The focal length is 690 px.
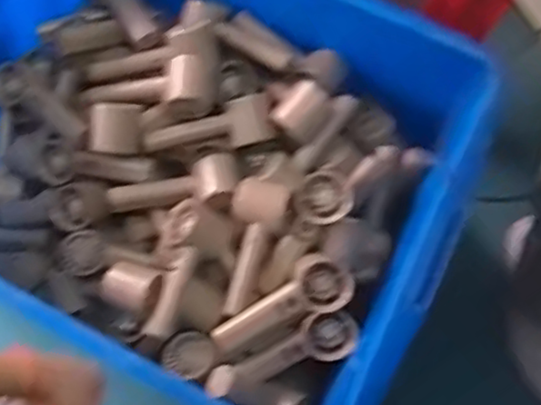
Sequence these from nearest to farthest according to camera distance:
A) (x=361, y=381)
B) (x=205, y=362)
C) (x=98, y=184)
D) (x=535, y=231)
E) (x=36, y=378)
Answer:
(x=36, y=378) → (x=361, y=381) → (x=205, y=362) → (x=98, y=184) → (x=535, y=231)

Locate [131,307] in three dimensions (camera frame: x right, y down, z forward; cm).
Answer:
(-15.5, 11.7, 75.2)

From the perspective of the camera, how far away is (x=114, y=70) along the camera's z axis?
33.49 inches

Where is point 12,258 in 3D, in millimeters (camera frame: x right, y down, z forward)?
(-345, 75, 885)

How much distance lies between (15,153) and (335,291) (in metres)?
0.458

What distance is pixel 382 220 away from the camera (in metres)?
0.865

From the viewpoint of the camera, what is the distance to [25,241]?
0.876 metres

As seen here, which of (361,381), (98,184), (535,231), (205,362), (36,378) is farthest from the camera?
(535,231)

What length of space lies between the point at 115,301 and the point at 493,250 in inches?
21.71

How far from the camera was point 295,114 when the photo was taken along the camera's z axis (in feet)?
2.712

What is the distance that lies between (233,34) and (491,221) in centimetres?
46.7

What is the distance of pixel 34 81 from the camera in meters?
0.861

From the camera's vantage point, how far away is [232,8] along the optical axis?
89.3cm

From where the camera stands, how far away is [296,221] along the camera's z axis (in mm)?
775

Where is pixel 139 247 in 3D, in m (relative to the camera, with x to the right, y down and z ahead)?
(-0.164, 0.057, 0.850)

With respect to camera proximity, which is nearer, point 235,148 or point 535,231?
point 235,148

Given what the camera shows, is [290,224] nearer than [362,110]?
Yes

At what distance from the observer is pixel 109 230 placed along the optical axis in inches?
33.25

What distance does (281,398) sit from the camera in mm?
792

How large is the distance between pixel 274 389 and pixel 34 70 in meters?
0.520

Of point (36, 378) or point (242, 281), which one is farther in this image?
point (242, 281)

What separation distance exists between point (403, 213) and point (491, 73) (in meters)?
0.194

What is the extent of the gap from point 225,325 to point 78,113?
33.9 cm
